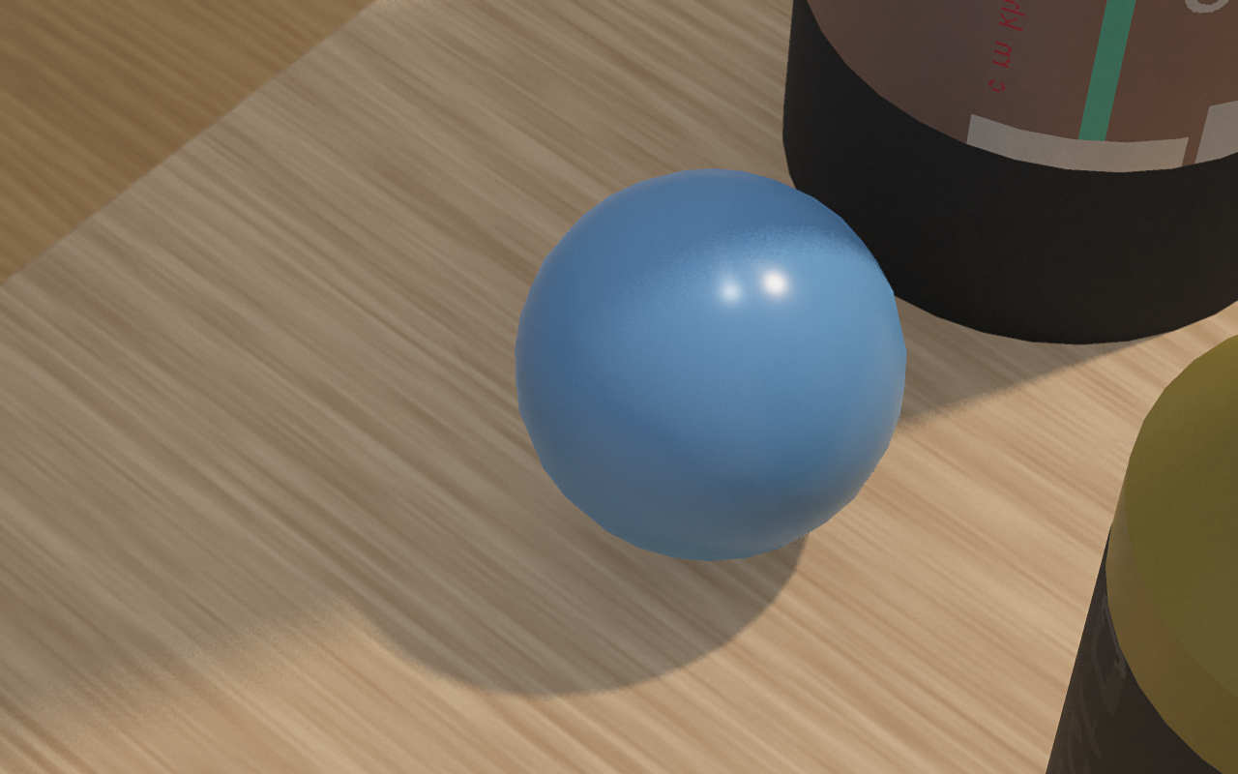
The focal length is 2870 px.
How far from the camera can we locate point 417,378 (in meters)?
0.441

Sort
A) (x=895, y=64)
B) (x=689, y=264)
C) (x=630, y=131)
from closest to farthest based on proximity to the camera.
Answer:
(x=689, y=264)
(x=895, y=64)
(x=630, y=131)

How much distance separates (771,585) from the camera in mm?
419

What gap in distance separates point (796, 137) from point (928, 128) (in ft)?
0.137

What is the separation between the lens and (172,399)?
0.438 meters

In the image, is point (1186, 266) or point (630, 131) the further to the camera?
point (630, 131)

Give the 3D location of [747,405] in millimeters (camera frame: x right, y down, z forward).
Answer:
(17, 3, 381)

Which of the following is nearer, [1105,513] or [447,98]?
[1105,513]

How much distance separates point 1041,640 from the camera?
0.414 m

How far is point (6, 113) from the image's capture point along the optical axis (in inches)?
58.71

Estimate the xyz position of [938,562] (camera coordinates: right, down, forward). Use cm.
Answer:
(4.7, 2.6, 42.2)

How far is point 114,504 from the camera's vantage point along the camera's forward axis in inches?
16.75

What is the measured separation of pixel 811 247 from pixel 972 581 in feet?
0.203

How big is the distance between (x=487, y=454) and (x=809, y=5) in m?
0.084

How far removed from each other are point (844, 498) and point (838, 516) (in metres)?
0.027

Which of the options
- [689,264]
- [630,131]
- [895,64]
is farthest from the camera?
[630,131]

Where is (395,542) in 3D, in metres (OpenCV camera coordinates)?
(-0.033, 0.023, 0.422)

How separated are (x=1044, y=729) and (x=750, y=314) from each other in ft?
0.247

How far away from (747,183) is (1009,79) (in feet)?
0.136

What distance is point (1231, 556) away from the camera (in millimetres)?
294

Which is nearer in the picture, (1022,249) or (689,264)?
(689,264)

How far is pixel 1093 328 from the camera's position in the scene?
1.458ft

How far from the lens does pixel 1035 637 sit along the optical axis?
1.358 feet
